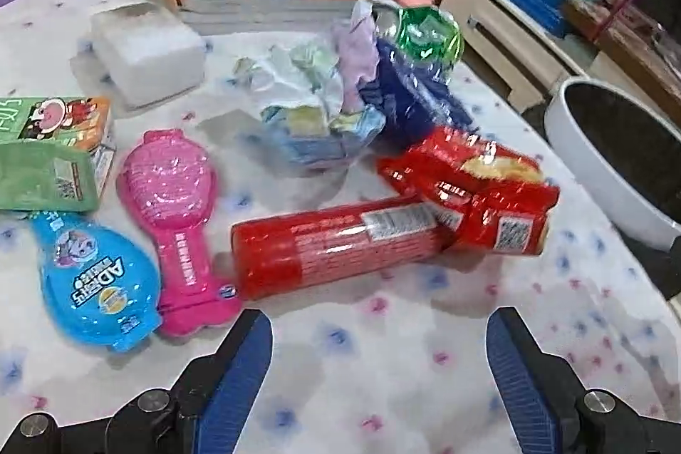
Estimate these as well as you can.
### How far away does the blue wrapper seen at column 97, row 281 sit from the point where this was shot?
Maybe 13.5 centimetres.

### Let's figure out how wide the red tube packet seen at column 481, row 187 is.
I'd put it at 8.2 centimetres.

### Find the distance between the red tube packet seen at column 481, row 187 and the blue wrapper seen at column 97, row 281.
Around 16.1 centimetres.

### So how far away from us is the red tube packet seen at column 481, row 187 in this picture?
The depth is 18.9 centimetres.

